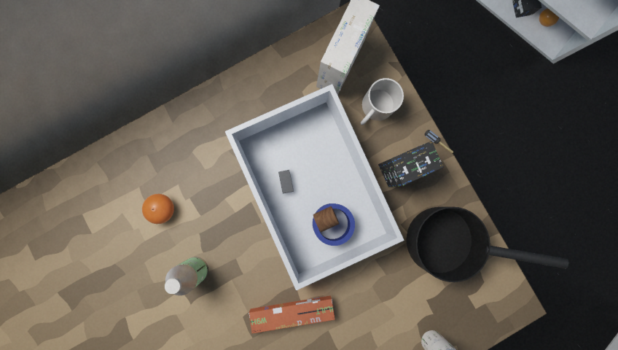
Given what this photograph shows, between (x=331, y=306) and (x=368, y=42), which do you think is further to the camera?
(x=368, y=42)

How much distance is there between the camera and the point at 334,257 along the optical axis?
1.048 meters

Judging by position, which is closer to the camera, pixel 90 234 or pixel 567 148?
pixel 90 234

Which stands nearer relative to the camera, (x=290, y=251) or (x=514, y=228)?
(x=290, y=251)

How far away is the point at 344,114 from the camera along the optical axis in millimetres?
949

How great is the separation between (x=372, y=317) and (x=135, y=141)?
72.6 cm

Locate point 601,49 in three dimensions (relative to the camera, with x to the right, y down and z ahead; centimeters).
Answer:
(122.1, -52.2, 178.2)

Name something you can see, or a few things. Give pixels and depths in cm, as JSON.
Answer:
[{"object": "pot", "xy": [459, 245], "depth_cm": 105.7}, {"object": "cylinder", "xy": [326, 219], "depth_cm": 95.6}, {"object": "screwdriver", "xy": [436, 139], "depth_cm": 105.4}, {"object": "box", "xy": [346, 44], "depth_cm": 87.3}]

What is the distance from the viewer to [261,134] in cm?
105.8

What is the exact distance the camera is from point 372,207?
105.7 centimetres

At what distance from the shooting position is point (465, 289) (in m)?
1.056

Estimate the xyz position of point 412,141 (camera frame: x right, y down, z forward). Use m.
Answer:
(0.259, -0.083, 1.071)

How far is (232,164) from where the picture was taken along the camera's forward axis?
41.55 inches

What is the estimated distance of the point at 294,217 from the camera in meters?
1.050

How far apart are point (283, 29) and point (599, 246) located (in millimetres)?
1525

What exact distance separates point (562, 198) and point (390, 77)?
111.6cm

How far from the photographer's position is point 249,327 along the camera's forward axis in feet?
3.399

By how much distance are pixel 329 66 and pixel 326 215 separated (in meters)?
0.323
